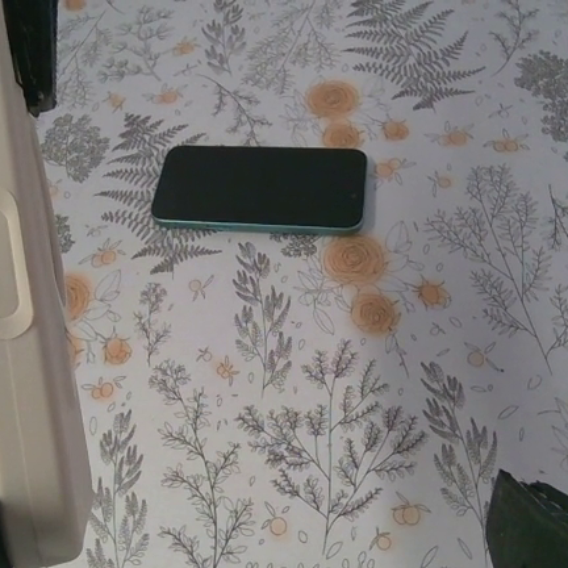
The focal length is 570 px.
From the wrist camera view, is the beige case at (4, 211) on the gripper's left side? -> Yes
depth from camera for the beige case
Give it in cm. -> About 9.7 centimetres
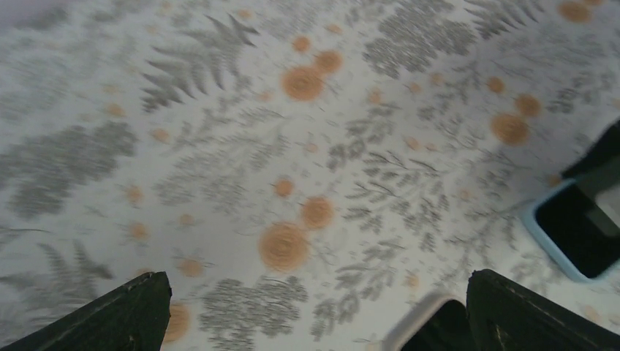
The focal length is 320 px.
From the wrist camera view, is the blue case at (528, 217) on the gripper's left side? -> No
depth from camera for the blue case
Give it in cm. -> About 28.4 centimetres
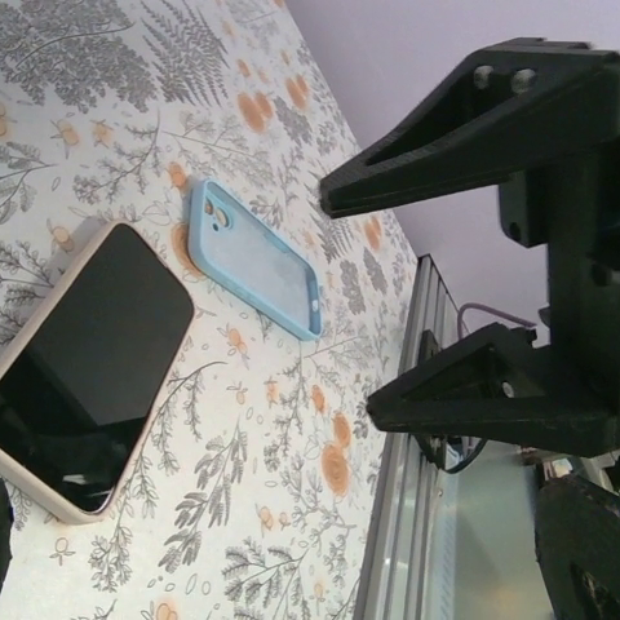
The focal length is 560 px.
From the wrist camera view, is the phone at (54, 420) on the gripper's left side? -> Yes
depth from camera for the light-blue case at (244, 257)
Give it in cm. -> About 42.3 centimetres
